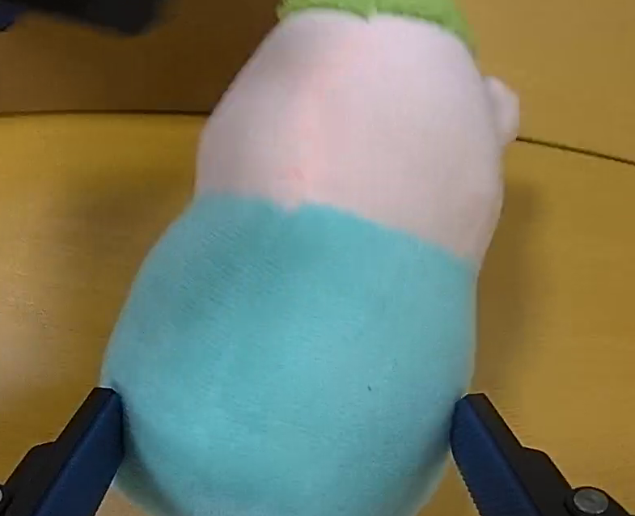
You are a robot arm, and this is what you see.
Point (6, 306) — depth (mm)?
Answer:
Point (6, 306) sits about 187 mm away.
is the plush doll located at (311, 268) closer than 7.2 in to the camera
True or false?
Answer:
True
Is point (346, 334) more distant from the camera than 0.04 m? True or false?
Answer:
True
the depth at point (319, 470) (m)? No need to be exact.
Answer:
I'd estimate 0.10 m.
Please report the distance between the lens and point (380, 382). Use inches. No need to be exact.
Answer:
Close to 4 in.
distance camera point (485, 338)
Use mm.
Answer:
I'd estimate 196 mm.
